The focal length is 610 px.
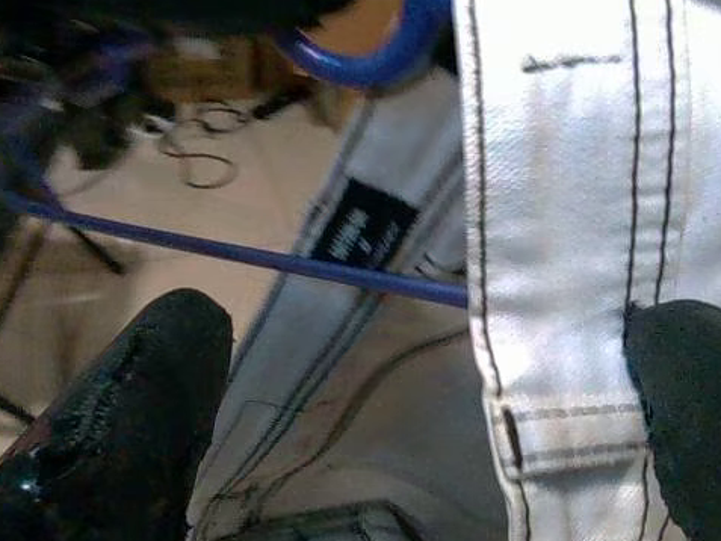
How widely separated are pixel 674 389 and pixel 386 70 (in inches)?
2.66

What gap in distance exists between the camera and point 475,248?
10.0 cm

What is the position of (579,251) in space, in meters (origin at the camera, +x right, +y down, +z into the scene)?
(0.038, -0.003, 0.102)

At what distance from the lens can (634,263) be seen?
10.4 cm

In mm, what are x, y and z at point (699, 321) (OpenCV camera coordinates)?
(49, 7, 85)

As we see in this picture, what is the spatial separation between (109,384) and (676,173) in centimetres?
9.4

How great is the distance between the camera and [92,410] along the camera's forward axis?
0.216ft

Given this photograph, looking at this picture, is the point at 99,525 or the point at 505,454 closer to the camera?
the point at 99,525

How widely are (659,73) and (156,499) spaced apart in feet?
0.33

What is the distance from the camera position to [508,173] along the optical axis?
89mm

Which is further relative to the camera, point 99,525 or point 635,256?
point 635,256

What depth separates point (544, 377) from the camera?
0.303 ft

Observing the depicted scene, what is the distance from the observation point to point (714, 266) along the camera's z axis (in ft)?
0.35

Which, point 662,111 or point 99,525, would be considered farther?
point 662,111

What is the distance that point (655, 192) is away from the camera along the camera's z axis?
10.2cm

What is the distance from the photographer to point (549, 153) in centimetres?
8.9

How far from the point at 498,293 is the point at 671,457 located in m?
0.04

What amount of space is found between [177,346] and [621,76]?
3.25 inches

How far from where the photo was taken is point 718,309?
89 mm

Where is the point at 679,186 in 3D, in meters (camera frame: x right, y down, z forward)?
(0.056, -0.015, 0.102)
